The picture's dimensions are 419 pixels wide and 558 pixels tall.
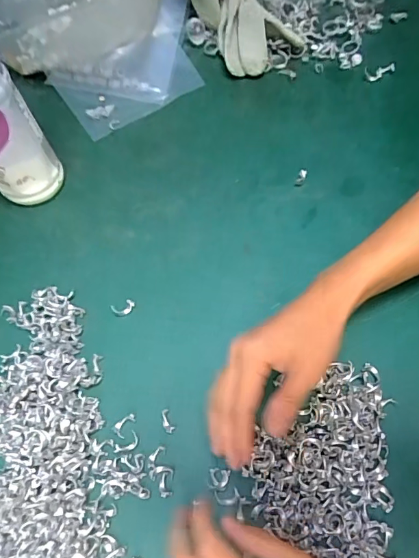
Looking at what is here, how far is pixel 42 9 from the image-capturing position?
652 millimetres

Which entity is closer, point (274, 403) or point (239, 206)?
point (274, 403)

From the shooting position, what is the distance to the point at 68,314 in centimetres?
40.6

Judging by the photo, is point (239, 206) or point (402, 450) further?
point (239, 206)

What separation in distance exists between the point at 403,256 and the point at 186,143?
11.76 inches

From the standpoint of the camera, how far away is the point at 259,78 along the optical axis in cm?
56.0

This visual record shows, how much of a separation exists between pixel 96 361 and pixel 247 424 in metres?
0.17

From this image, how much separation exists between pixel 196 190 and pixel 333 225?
0.15 metres

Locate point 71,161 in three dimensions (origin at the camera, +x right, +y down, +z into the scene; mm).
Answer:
(-146, -121, 522)

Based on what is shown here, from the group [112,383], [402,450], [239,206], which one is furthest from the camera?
[239,206]

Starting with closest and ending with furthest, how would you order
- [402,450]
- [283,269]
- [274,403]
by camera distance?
1. [274,403]
2. [402,450]
3. [283,269]

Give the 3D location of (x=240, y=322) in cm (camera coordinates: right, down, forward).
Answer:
(3.0, 4.3, 38.9)

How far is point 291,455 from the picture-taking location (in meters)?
0.29

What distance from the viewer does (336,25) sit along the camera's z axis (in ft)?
1.93

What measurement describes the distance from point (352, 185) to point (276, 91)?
0.17 meters

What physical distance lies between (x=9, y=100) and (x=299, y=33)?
0.36 meters

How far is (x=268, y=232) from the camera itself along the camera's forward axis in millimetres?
440

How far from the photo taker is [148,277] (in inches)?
16.77

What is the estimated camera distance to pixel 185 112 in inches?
21.36

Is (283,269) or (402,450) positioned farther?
(283,269)

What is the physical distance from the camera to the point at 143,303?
0.41 m

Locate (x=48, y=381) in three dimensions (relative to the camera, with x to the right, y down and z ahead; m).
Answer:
(-0.134, 0.090, 0.364)
